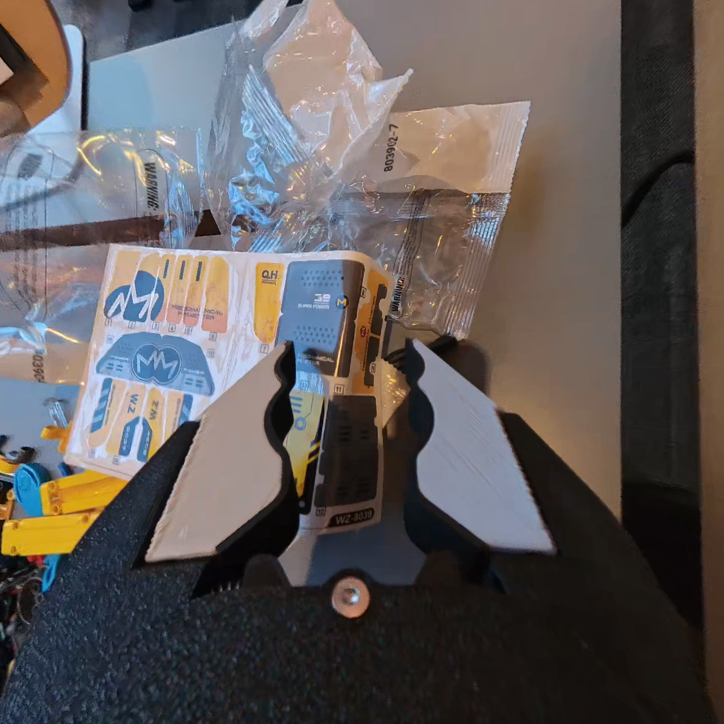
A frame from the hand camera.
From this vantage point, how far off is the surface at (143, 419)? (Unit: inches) I'd estimate 7.0 inches.
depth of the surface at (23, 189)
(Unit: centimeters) Close to 30.9 centimeters.
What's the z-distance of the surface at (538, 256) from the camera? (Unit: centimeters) Looks like 19.1 centimeters.
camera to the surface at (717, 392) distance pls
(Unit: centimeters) It's 11.0 centimeters away.
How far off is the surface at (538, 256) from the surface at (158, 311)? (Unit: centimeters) I get 20.9 centimeters.
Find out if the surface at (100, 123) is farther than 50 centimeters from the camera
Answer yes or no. No.
